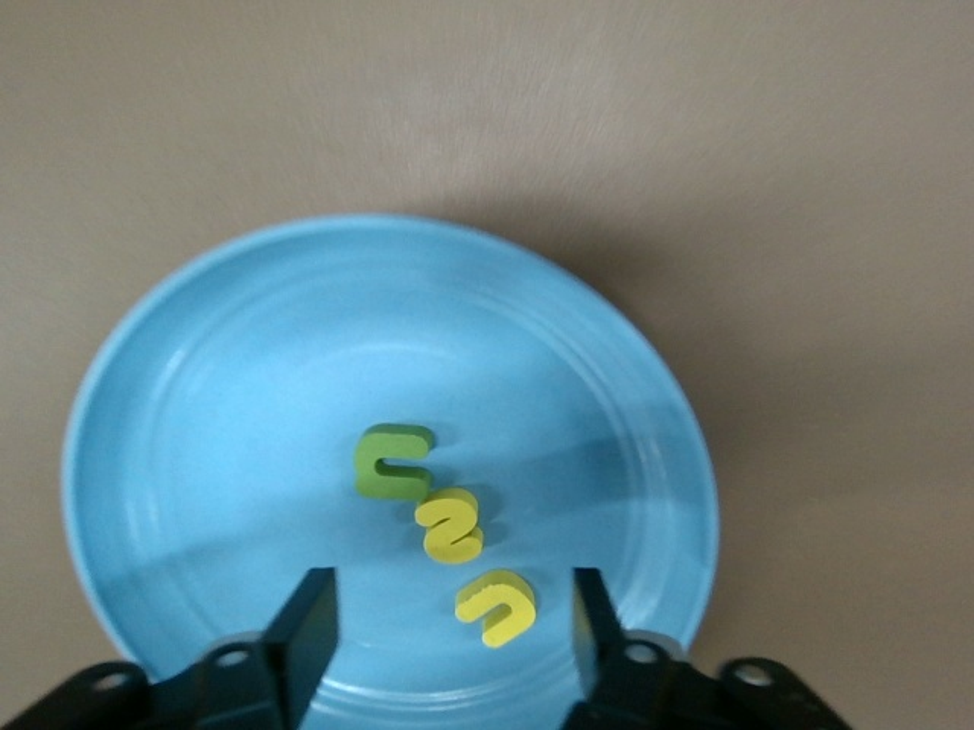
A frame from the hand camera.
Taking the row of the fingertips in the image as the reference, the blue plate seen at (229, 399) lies above it.
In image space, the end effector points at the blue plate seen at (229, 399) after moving up.
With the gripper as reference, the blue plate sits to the left.
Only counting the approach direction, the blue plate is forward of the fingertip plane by 32 millimeters.
